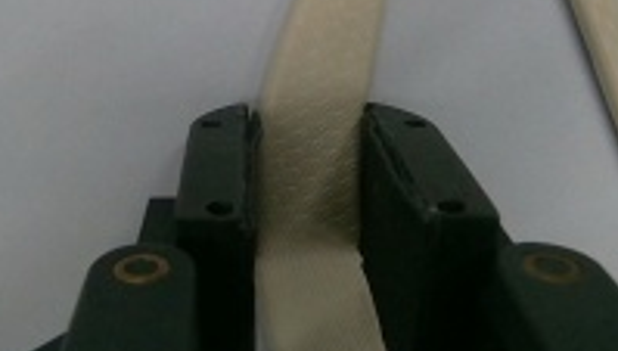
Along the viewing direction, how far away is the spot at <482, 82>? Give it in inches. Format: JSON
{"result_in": 4.4}
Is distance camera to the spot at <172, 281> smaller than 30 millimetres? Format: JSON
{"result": false}
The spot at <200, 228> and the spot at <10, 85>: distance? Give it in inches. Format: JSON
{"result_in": 2.0}
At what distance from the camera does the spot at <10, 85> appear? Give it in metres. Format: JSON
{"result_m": 0.102}
